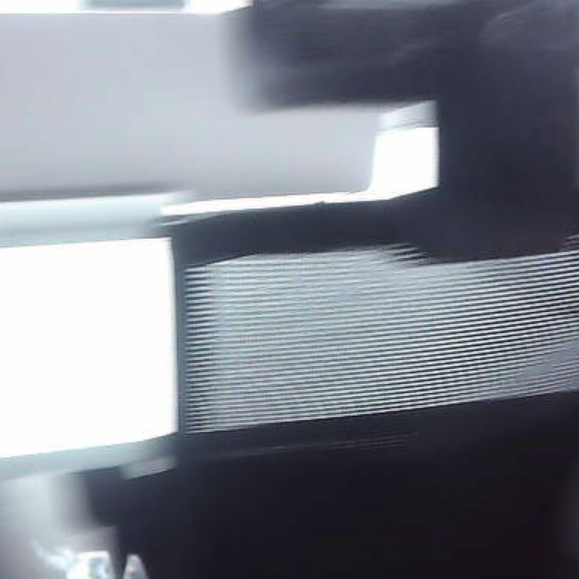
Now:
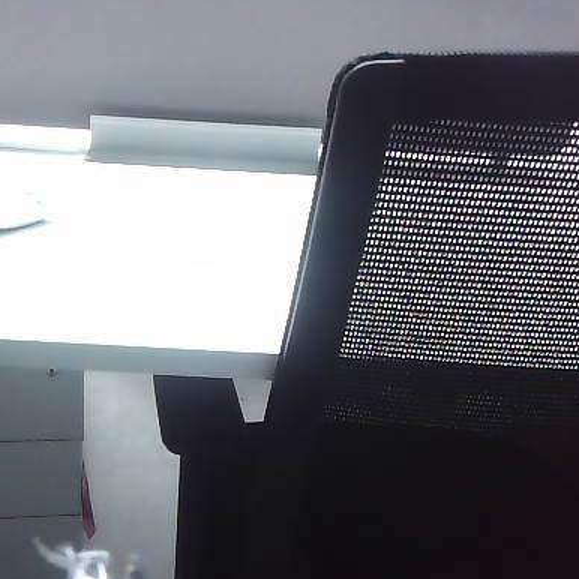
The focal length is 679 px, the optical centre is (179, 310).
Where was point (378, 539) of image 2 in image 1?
[267, 577]
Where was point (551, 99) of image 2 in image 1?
[324, 231]
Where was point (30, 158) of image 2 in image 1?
out of view
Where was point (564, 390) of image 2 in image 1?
[392, 431]
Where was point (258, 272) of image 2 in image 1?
[137, 352]
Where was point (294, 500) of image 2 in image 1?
[189, 560]
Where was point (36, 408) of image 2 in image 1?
out of view
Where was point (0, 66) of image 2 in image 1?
out of view
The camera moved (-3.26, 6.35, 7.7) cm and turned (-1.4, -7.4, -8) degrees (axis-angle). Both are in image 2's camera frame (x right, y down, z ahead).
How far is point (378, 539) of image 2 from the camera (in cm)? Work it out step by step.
In image 1: (267, 577)
Lens distortion: small
Without the rotation = (267, 577) rotated by (1.4, 7.4, 8) degrees = (319, 580)
Parallax in x = 319 - 378 = -59 px
Pixels from centre = 319 - 179 = 140 px
Depth = (focal length × move right - pixels from centre × move ahead) / parallax = (679 × (-3.26) - 140 × 7.7) / (-59) = (-2213.54 - 1078) / (-59) = -3291.54 / (-59) = 55.8 cm
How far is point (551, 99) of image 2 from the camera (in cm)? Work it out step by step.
In image 1: (324, 231)
Lens distortion: small
Without the rotation = (324, 231) rotated by (1.4, 7.4, 8) degrees = (430, 239)
Parallax in y = 239 - 99 = 140 px
Pixels from centre = 239 - 310 = -71 px
Depth = (focal length × move down - pixels from centre × move ahead) / parallax = (679 × 6.35 - (-71) × 7.7) / 140 = (4311.65 - (-546.7)) / 140 = 4858.35 / 140 = 34.7 cm
